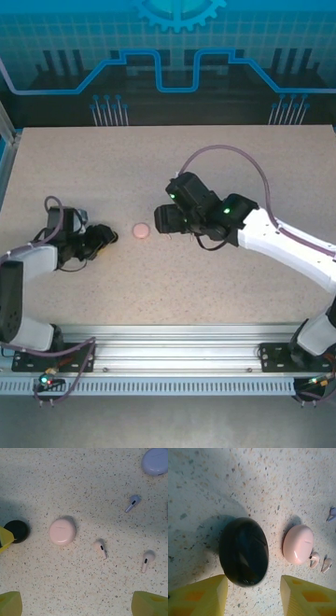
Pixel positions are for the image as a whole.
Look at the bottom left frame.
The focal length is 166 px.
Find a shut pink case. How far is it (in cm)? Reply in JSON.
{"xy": [62, 531], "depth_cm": 29.0}
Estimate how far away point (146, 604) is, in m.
0.075
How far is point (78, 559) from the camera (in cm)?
29.3
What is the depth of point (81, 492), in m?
0.318
